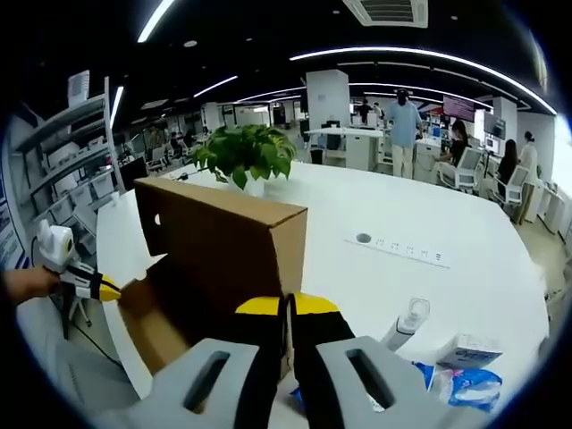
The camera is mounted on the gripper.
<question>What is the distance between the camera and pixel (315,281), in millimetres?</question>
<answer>about 357 mm</answer>
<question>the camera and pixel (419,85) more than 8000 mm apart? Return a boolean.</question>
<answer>false</answer>
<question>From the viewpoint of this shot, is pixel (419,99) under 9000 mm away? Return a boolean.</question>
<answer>true</answer>
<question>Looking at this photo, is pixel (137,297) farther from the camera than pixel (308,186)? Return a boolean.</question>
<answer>false</answer>
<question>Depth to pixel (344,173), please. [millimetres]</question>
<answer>about 917 mm</answer>
